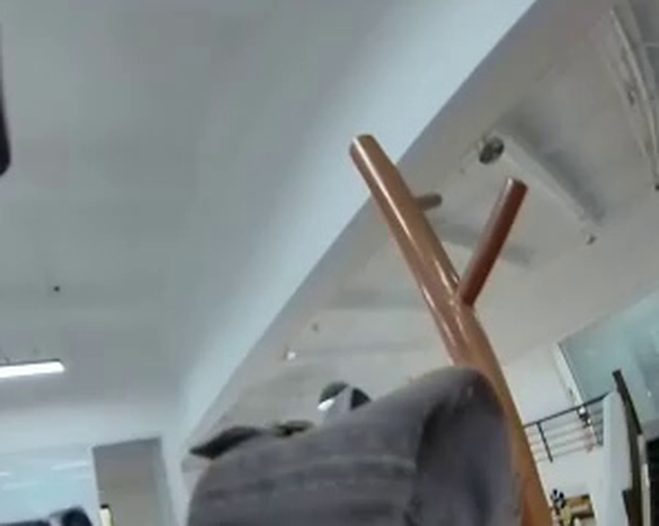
For this image, is the camera closer to the pole at <449, 318> or not, when compared with the spot at pixel <12, 420>? Reply YES or NO.
Answer:
YES.
In the actual world, the spot at pixel <32, 125> is how far from the pole at <449, 318>? Reply in plain English.
Answer:
The direct distance between the spot at pixel <32, 125> and the pole at <449, 318> works out to 2.75 m.
Let me check the distance from the spot at pixel <12, 420> to the spot at pixel <249, 147>. Reply in plain English.
Answer:
The 3D distance between the spot at pixel <12, 420> and the spot at pixel <249, 147> comes to 4.04 m.
Need depth of the spot at pixel <393, 369> from the camera. Reply in plain English.
Answer:
The spot at pixel <393, 369> appears at a camera distance of 6.07 m.
i need the depth for the spot at pixel <32, 125>
Reply in plain English.
Answer:
The spot at pixel <32, 125> has a depth from the camera of 1.78 m.
Distance of the spot at pixel <553, 433> from the lens? Reply in plain English.
Answer:
The picture puts the spot at pixel <553, 433> at a depth of 4.87 m.
